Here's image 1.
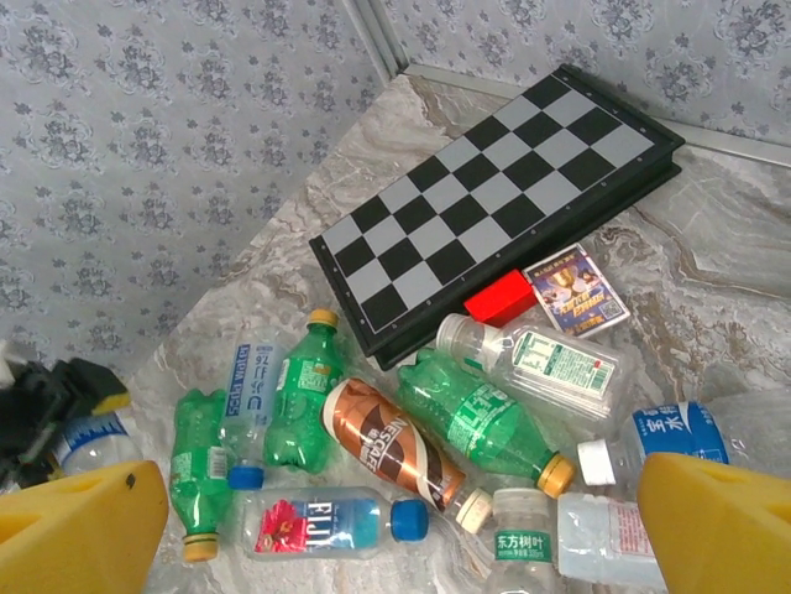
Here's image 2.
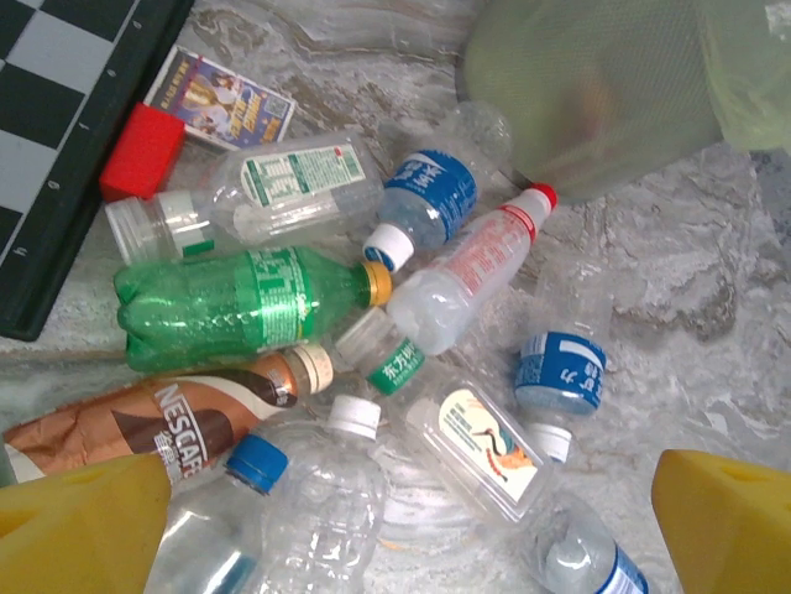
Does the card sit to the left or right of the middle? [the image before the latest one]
right
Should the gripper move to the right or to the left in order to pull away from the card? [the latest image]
right
